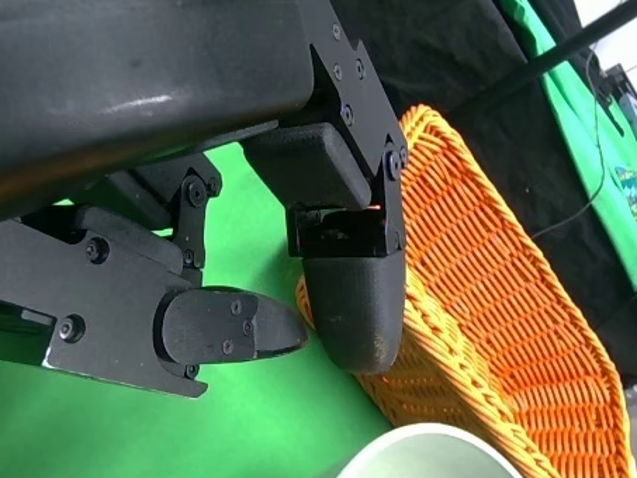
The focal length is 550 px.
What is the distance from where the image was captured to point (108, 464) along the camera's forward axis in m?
0.214

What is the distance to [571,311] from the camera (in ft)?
1.437

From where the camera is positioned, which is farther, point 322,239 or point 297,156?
point 322,239

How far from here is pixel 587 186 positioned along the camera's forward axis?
0.814 m

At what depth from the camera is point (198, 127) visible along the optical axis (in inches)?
3.18

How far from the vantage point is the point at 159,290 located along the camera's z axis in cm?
11.9

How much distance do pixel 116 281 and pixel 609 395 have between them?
0.438m

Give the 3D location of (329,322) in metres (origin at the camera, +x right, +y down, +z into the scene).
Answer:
(0.003, 0.023, 0.151)

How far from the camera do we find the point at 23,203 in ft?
0.224

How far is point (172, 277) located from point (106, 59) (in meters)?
0.063

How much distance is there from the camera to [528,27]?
77.4cm

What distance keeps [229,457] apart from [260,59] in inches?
8.33

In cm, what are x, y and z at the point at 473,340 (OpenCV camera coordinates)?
(12.6, 8.3, 44.7)

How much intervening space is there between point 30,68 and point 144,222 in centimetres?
7.1

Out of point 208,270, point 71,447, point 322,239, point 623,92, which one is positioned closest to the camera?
point 322,239

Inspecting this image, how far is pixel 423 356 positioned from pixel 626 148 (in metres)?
1.016

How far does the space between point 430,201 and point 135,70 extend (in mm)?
371

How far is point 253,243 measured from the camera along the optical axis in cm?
32.6

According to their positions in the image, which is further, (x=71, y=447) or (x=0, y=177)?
(x=71, y=447)

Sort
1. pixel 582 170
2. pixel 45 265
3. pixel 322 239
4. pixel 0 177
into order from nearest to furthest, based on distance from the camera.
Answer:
pixel 0 177 < pixel 45 265 < pixel 322 239 < pixel 582 170

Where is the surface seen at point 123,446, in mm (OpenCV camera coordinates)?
(-79, 84, 221)

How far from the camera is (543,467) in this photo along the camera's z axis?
28.1cm
